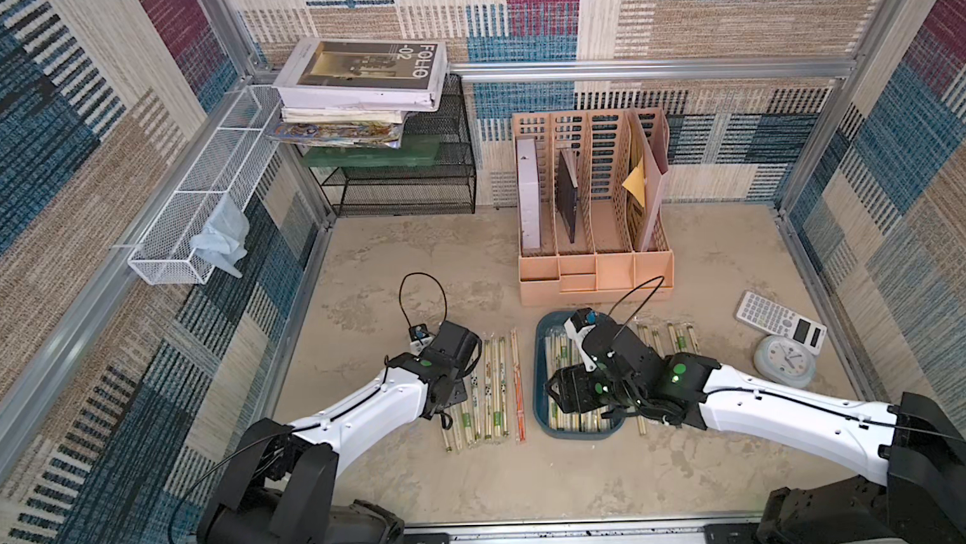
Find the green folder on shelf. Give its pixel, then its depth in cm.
(408, 155), 96.4 cm
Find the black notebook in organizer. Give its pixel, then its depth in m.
(565, 183), 1.039 m
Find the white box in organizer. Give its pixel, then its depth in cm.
(527, 153), 104.8 cm
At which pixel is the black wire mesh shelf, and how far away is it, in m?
(448, 187), 1.221 m
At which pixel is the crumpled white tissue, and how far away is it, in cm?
(220, 243), 67.3 cm
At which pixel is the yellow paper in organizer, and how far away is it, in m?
(634, 183), 0.906 m
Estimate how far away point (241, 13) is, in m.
0.874
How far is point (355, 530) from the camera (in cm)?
57.6
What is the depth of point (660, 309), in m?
1.036
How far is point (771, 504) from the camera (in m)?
0.684
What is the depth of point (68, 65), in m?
0.591
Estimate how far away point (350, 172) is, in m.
1.178
